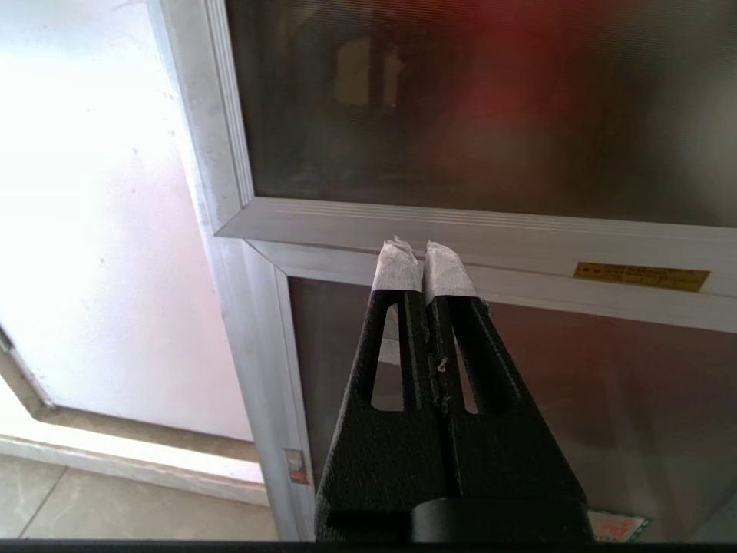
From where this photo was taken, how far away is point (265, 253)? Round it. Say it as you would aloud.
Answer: Forty-one centimetres.
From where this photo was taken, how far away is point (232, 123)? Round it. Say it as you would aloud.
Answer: Thirty-five centimetres.
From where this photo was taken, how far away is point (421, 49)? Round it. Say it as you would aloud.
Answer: Thirty centimetres.
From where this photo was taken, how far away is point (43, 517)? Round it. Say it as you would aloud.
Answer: One hundred thirteen centimetres.
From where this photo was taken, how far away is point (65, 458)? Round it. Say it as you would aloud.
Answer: One hundred nineteen centimetres.
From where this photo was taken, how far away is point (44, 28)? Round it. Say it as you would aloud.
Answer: Fifty-six centimetres.
